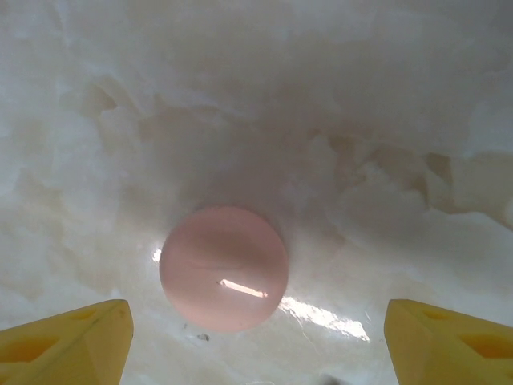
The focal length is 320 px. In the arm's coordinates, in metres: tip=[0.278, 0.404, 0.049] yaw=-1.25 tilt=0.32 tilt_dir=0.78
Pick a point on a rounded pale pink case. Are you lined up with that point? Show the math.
Rounded pale pink case: pixel (225, 261)
Where the gripper would land: (266, 283)
Gap right in the picture ≈ -0.015 m
Gap up in the picture ≈ 0.008 m
Picture right, in the arm's axes = (cos(yaw), sin(yaw)) = (cos(-1.25), sin(-1.25)) = (0.315, -0.949)
Picture up, in the arm's axes = (-sin(yaw), cos(yaw)) = (0.949, 0.315)
Move = gap right × picture right + gap up × picture up = -0.015 × (0.315, -0.949) + 0.008 × (0.949, 0.315) = (0.003, 0.017) m
Target = tip + move = (0.278, 0.404) + (0.003, 0.017) = (0.281, 0.421) m
Length of the move = √(0.003² + 0.017²) = 0.017 m
Lined up (within 0.02 m)? 0.017 < 0.02, so yes
